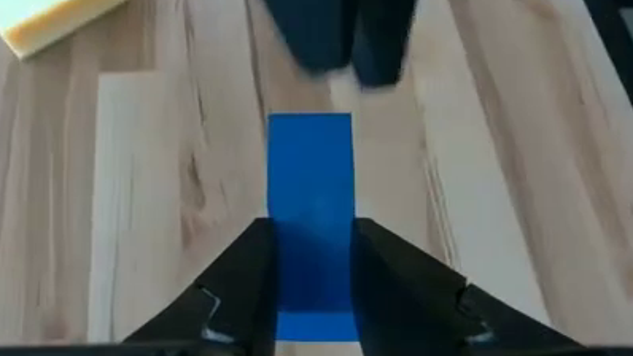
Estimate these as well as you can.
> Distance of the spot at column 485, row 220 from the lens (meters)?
0.285 meters
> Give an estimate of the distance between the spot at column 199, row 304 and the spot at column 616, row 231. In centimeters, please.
28.7 centimeters
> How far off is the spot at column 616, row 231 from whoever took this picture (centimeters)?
29.2 centimeters
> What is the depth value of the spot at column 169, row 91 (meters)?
0.290 meters
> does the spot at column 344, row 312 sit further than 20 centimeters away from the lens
no
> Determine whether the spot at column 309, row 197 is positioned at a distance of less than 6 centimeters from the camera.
no
